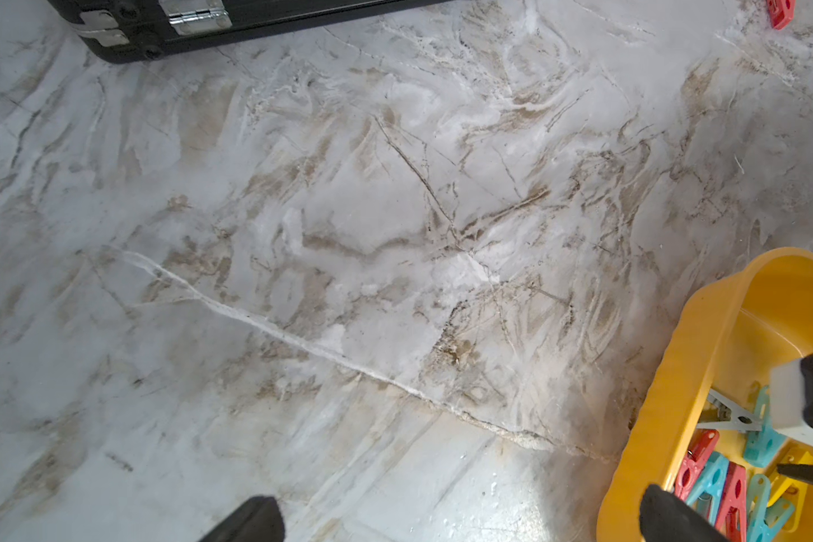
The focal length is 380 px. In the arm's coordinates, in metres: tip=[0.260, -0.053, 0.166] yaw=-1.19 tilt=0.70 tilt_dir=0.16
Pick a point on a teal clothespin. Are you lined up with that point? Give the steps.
Teal clothespin: pixel (765, 443)
Spot straight below the gripper: (420, 431)
Offset right in the picture ~ 0.251 m
Offset up in the picture ~ -0.013 m
Picture right, in the arm's axes = (cos(yaw), sin(yaw)) = (cos(-1.19), sin(-1.19)) = (0.372, -0.928)
Picture up, in the arm's axes = (-sin(yaw), cos(yaw)) = (0.928, 0.372)
Move = offset right * picture right + offset up * picture up = 0.251 * (0.372, -0.928) + (-0.013) * (0.928, 0.372) = (0.081, -0.238) m
Goal = tip + move = (0.260, -0.053) + (0.081, -0.238) = (0.341, -0.291) m
Length of the move = sqrt(0.081**2 + (-0.238)**2) = 0.251 m
Lined up (within 0.02 m)? 0.251 >= 0.02, so no
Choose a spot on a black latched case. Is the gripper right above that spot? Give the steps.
Black latched case: pixel (149, 4)
Spot straight below the gripper: (420, 431)
Offset right in the picture ~ -0.158 m
Offset up in the picture ~ 0.224 m
Picture right, in the arm's axes = (cos(yaw), sin(yaw)) = (cos(-1.19), sin(-1.19)) = (0.372, -0.928)
Picture up, in the arm's axes = (-sin(yaw), cos(yaw)) = (0.928, 0.372)
Move = offset right * picture right + offset up * picture up = -0.158 * (0.372, -0.928) + 0.224 * (0.928, 0.372) = (0.149, 0.230) m
Goal = tip + move = (0.260, -0.053) + (0.149, 0.230) = (0.409, 0.177) m
Length of the move = sqrt(0.149**2 + 0.230**2) = 0.274 m
Lined up (within 0.02 m)? 0.274 >= 0.02, so no
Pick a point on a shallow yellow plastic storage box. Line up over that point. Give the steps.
Shallow yellow plastic storage box: pixel (787, 308)
Spot straight below the gripper: (420, 431)
Offset right in the picture ~ 0.275 m
Offset up in the picture ~ 0.079 m
Picture right, in the arm's axes = (cos(yaw), sin(yaw)) = (cos(-1.19), sin(-1.19)) = (0.372, -0.928)
Picture up, in the arm's axes = (-sin(yaw), cos(yaw)) = (0.928, 0.372)
Move = offset right * picture right + offset up * picture up = 0.275 * (0.372, -0.928) + 0.079 * (0.928, 0.372) = (0.176, -0.226) m
Goal = tip + move = (0.260, -0.053) + (0.176, -0.226) = (0.436, -0.279) m
Length of the move = sqrt(0.176**2 + (-0.226)**2) = 0.286 m
Lined up before the move (within 0.02 m)? 0.286 >= 0.02, so no
